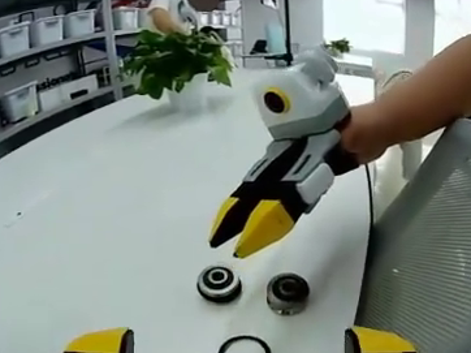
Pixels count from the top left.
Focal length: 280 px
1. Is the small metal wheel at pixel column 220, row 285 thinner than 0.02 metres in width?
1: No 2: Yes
1
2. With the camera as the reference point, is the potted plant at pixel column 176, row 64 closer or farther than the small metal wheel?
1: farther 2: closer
1
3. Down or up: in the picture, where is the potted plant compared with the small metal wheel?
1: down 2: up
2
